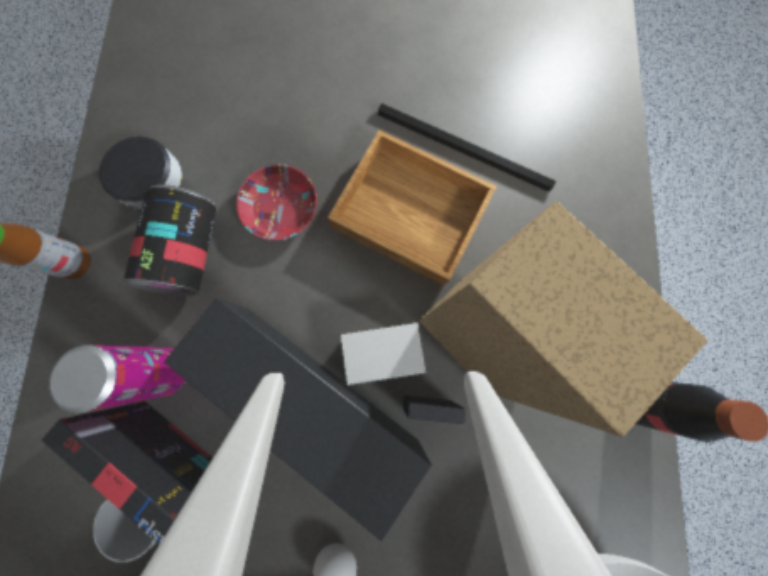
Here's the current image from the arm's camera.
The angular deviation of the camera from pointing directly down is 10 deg.
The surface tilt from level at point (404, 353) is 0 deg.
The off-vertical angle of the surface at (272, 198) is 90 deg.
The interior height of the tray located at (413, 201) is 3.1cm.
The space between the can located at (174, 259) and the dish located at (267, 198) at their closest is 2.3cm.
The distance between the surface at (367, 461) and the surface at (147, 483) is 18.1cm.
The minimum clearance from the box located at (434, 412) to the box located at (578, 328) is 3.6cm.
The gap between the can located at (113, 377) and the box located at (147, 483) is 1.2cm.
